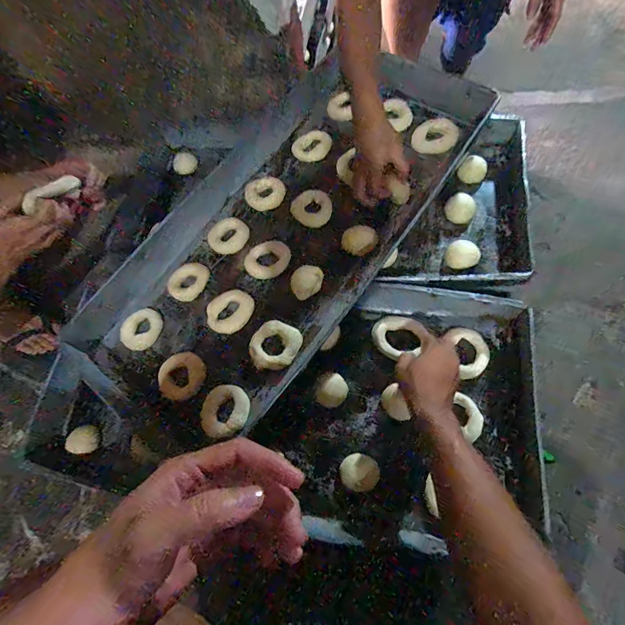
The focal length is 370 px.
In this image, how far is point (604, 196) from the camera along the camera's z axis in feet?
2.529

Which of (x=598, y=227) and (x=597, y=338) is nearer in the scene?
(x=597, y=338)

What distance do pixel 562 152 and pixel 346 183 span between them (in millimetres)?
515

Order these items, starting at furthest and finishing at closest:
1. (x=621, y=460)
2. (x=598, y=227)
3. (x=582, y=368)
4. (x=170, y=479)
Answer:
(x=598, y=227), (x=582, y=368), (x=621, y=460), (x=170, y=479)

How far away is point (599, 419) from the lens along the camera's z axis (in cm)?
61.5

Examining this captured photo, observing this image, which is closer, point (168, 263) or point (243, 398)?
point (243, 398)

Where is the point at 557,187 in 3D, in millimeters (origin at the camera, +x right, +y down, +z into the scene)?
(541, -275, 810)

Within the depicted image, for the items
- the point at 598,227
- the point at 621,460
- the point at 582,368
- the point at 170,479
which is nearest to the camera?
the point at 170,479

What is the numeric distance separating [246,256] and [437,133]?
442 millimetres

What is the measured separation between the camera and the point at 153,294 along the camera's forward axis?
2.371 ft

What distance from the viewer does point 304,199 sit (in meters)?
0.710

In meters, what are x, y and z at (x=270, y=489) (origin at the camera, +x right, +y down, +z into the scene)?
(-0.027, 0.115, 0.237)

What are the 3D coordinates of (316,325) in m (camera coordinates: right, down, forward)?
(0.006, 0.023, 0.622)

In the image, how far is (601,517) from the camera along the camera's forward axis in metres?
0.527

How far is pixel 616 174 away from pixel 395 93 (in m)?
0.493

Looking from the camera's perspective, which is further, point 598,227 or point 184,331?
point 598,227

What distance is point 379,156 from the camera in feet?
2.208

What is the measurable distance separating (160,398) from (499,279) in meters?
0.593

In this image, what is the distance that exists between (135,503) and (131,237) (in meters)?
0.537

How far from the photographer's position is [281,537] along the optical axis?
0.759ft

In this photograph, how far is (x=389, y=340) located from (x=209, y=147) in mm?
497

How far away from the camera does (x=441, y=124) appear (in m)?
0.721

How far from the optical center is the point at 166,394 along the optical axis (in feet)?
1.978
